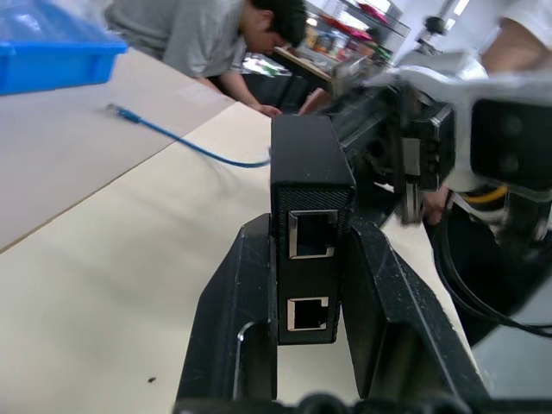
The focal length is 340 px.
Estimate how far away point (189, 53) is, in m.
1.101
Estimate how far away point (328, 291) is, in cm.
9.0
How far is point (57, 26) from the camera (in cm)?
46.6
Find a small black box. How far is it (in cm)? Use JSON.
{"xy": [311, 176], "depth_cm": 7.9}
